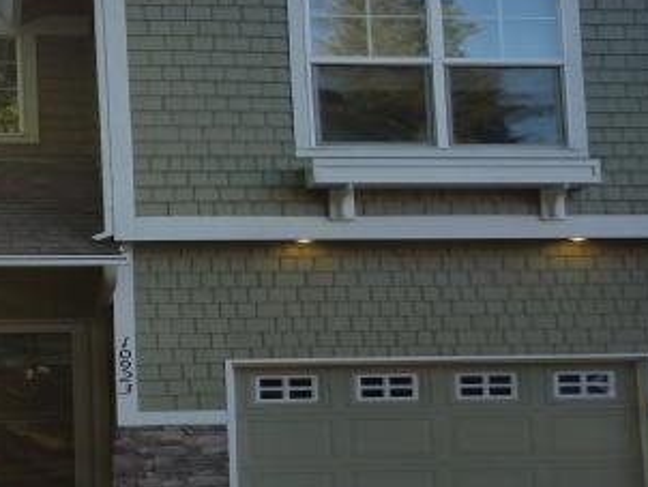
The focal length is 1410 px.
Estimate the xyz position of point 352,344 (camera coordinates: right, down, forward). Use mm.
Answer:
(242, 843, 11745)

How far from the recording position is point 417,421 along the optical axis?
1199cm

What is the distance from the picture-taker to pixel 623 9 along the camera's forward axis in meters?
12.3

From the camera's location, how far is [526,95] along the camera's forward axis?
12.0 meters

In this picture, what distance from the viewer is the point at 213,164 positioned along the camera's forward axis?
11571mm

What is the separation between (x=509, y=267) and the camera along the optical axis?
12.1 m

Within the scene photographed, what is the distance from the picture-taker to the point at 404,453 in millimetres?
11930

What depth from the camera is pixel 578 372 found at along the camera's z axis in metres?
12.3

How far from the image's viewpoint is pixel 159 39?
1164 centimetres

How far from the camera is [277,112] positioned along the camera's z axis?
1167cm

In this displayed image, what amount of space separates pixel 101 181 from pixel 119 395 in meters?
1.98

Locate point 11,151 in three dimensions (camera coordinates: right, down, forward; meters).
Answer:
(-2.97, -0.88, 13.34)

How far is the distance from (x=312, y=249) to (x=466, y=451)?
2193 millimetres

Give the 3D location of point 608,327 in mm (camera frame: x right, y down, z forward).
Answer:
(2445, 721, 12133)

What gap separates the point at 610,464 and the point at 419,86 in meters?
3.66

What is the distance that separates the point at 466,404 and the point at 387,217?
1775 mm

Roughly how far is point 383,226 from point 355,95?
1.12 meters

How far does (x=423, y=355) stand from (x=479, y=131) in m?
1.94
